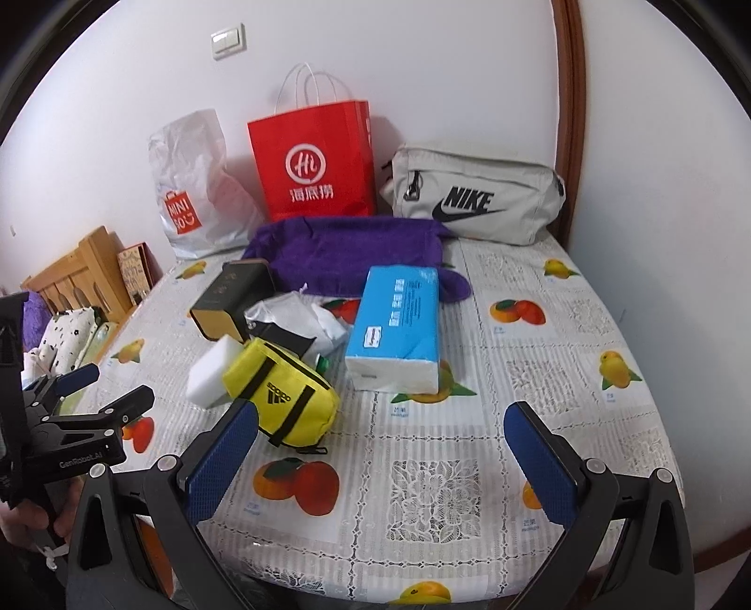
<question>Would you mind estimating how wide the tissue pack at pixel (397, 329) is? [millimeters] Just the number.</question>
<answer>88</answer>
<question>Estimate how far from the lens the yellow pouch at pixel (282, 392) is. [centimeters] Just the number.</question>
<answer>25.6</answer>
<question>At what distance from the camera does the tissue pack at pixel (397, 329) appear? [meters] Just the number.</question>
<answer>0.282</answer>
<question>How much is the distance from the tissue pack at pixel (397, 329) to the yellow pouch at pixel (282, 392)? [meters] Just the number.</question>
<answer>0.127</answer>
